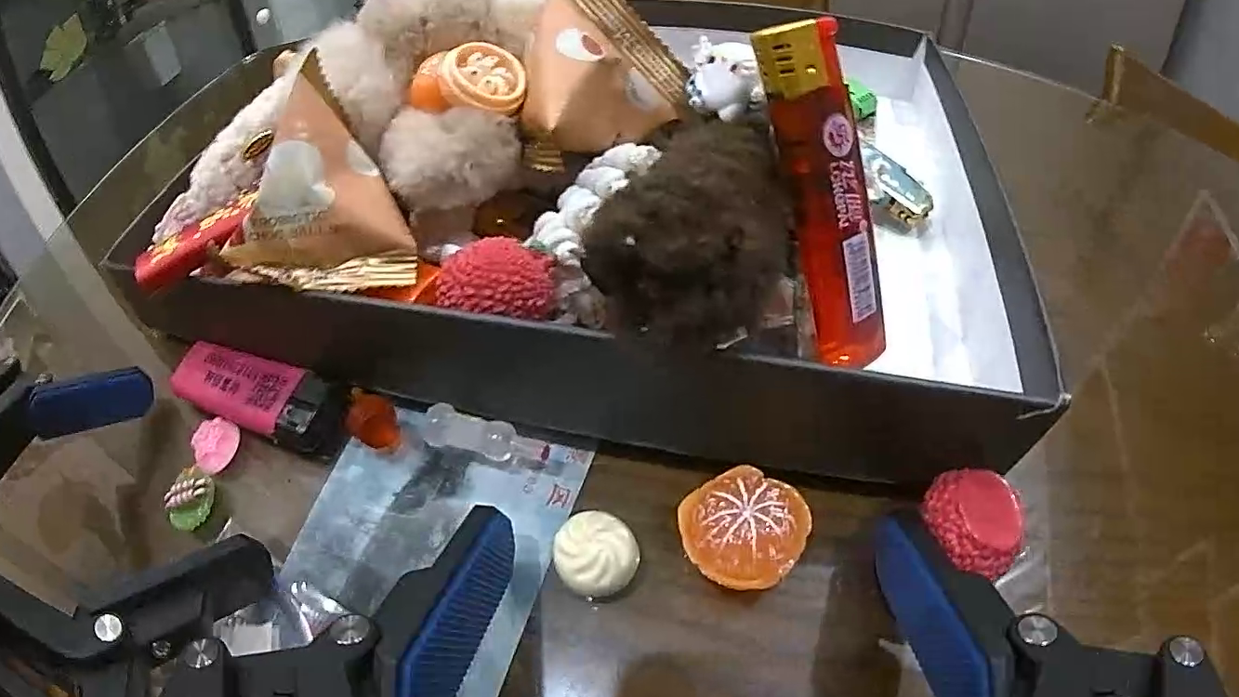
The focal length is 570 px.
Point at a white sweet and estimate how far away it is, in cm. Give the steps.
Pixel: (596, 550)
Opposite edges: (564, 524), (628, 588)
Size in pixels = sqrt((628 - 564)^2 + (588 - 524)^2) = 91 px
Actual size: about 1.9 cm
Distance = focal length * actual size / size in pixels = 570 * 1.9 / 91 = 11.9 cm
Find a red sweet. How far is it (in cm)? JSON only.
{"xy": [972, 519], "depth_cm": 10.1}
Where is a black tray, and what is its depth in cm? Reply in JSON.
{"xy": [553, 379], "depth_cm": 11.6}
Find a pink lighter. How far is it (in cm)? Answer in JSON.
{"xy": [237, 384], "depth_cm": 13.6}
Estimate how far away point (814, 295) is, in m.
0.128
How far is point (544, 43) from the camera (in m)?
0.126
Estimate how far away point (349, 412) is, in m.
0.129
